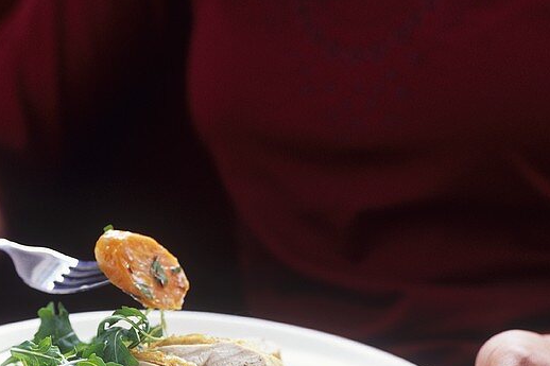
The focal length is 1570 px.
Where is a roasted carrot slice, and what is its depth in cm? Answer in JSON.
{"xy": [141, 268], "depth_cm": 74.3}
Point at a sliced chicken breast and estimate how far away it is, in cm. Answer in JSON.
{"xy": [229, 362], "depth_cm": 72.9}
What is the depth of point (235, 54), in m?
0.917
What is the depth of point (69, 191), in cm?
108.0
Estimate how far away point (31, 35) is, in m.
1.022
